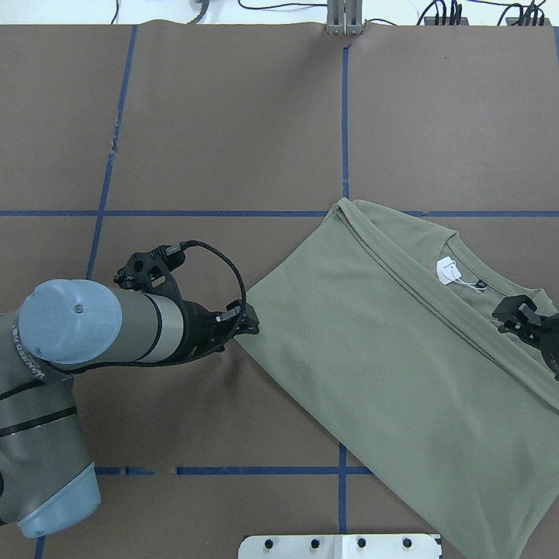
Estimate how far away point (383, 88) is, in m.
0.99
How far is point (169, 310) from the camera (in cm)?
59.3
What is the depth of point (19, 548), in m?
0.71
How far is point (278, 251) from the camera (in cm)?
87.5
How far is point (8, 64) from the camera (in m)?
0.99
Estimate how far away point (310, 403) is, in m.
0.78
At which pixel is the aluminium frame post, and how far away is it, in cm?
(344, 17), 99.1 cm
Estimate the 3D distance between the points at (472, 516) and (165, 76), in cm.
88.9
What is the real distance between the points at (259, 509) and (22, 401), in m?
0.35
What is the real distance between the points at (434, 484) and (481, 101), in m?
0.66
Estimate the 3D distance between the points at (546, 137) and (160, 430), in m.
0.79
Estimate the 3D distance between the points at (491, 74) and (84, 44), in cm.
76.6
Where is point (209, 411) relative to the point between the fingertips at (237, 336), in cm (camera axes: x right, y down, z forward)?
-4.0, 10.9, -0.6
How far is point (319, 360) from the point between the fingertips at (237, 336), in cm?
12.4
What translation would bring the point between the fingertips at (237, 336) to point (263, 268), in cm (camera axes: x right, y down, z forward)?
2.5, -10.1, 7.1
